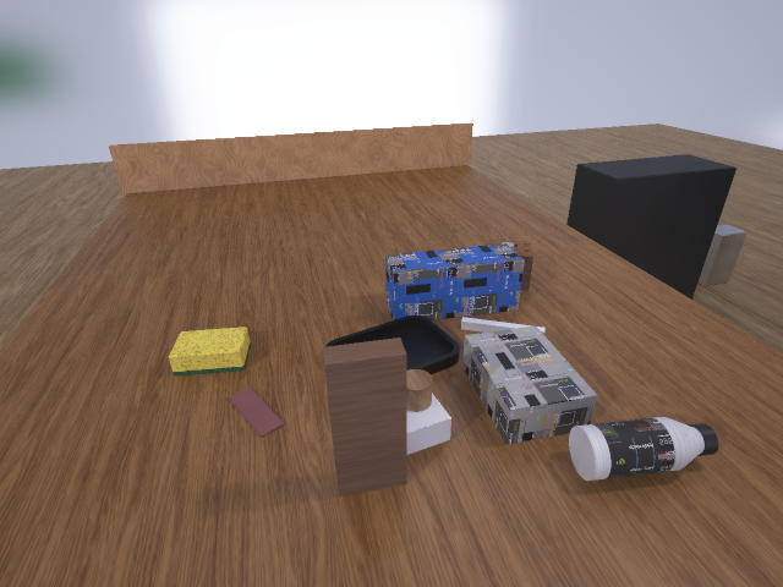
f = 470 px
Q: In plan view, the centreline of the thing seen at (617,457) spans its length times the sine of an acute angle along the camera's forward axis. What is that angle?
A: 7 degrees
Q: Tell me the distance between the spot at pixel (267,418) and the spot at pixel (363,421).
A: 176 millimeters
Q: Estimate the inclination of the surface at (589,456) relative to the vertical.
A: 2 degrees
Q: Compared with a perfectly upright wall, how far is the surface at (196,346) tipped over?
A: 90 degrees
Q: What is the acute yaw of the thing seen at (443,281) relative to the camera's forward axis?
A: 79 degrees
